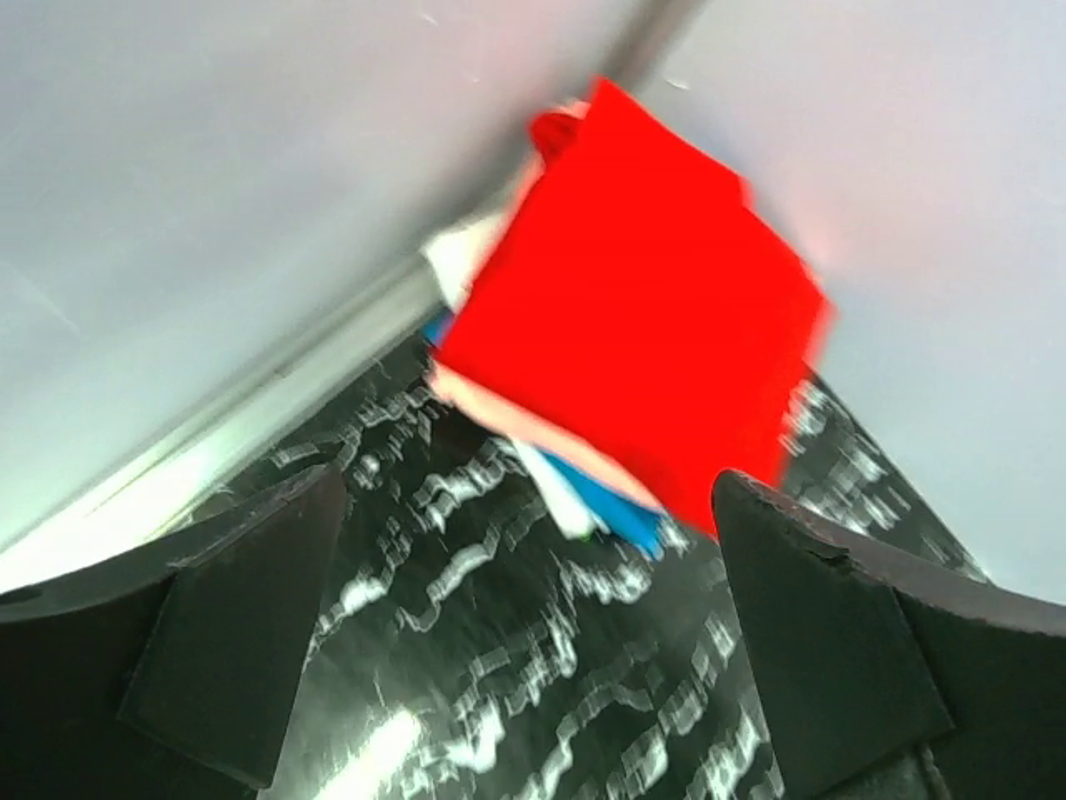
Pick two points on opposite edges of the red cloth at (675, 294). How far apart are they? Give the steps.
Real size ~ 19.7 cm
Edges: (583, 438), (744, 188)
Apparent size = sqrt((744 - 583)**2 + (438 - 188)**2) = 297 px
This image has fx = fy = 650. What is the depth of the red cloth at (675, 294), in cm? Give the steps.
Distance = focal length * real size / apparent size = 650 * 19.7 / 297 = 43.1 cm
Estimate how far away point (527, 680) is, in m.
0.441
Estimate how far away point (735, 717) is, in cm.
48.4
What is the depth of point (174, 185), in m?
0.212
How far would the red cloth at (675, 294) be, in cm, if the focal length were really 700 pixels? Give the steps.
Distance = focal length * real size / apparent size = 700 * 19.7 / 297 = 46.4 cm
